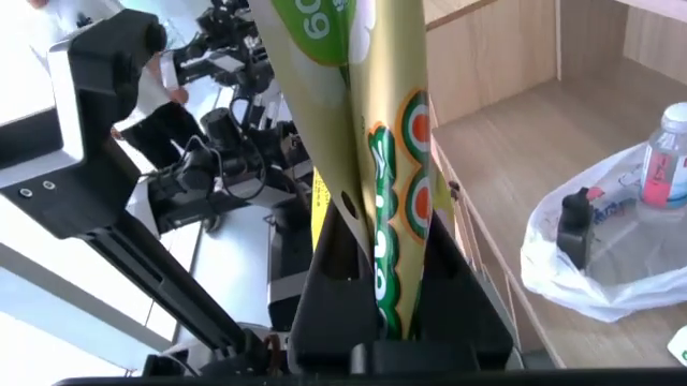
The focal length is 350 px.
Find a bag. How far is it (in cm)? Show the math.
Position in the image: (642, 248)
Edge pixels: (570, 180), (636, 310)
Span in the image = √((636 - 570)² + (310 - 180)²) = 146 px
Real span ≈ 20.3 cm
Depth = focal length · real span / span in the image = 350 · 20.3 / 146 = 48.7 cm
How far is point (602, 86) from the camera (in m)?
0.789
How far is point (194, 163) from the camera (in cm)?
66.4
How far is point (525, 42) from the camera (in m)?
0.797
